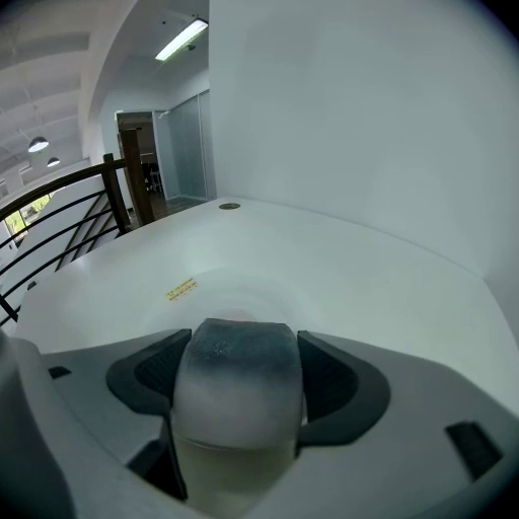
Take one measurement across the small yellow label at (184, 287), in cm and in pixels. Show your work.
Physical size ≈ 3.9 cm
Edge pixels: (168, 298), (195, 280)
Apparent size = √((195 - 168)² + (298 - 280)²) = 32 px
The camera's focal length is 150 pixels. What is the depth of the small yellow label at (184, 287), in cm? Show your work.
Distance from the camera = focal length × physical size / apparent size = 150 × 3.9 / 32 = 18.3 cm
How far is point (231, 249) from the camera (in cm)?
24.8
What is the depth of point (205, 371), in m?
0.07
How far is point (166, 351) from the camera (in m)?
0.07
